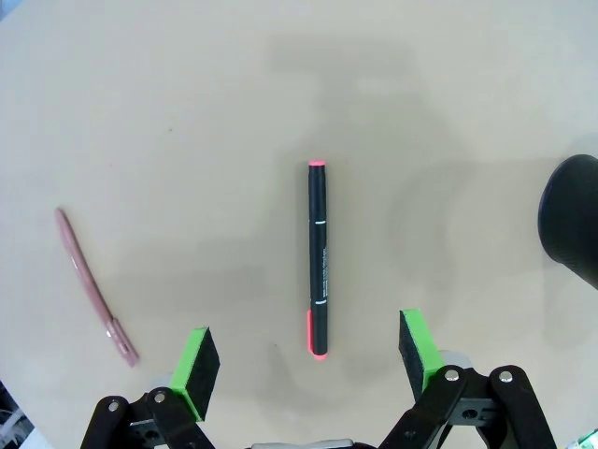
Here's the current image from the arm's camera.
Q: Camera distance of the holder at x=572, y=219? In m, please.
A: 0.156 m
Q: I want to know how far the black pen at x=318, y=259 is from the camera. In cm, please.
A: 20.1 cm
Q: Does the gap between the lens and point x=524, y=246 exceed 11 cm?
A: yes
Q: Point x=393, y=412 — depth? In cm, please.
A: 25.3 cm
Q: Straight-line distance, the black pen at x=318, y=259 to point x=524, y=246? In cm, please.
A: 14.4 cm
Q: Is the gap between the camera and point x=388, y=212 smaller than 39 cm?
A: yes
